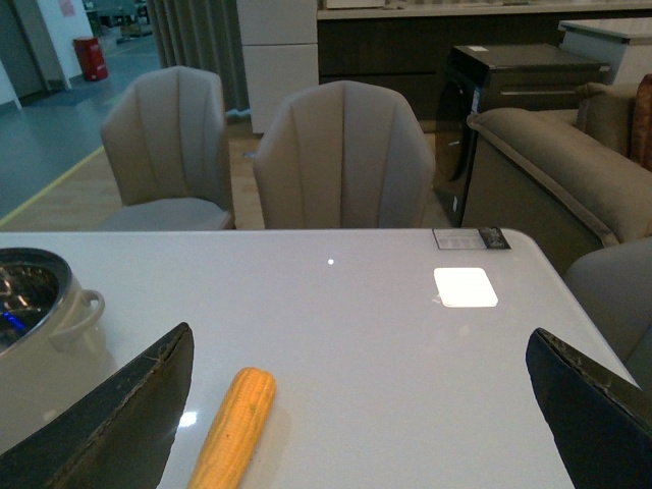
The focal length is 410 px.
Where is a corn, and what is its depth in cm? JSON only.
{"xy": [236, 428], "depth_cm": 39.8}
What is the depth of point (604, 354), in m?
0.556
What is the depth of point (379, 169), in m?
1.014
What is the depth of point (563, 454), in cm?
8.7
